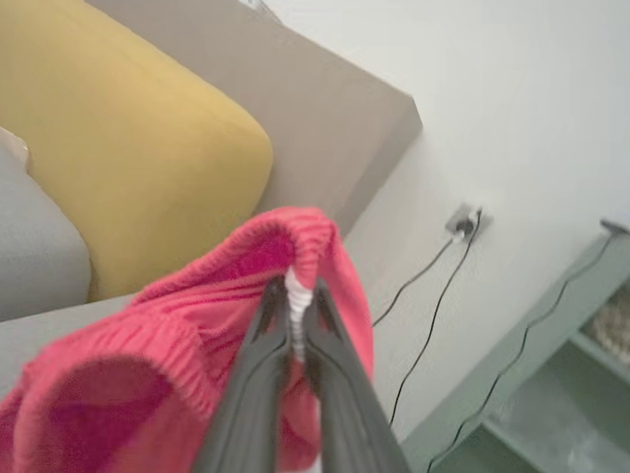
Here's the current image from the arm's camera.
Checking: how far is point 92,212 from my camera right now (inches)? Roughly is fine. 27
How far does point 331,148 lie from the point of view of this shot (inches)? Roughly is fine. 34
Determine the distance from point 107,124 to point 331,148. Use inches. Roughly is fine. 19
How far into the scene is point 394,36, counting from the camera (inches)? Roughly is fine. 43
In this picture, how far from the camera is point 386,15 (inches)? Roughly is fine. 43
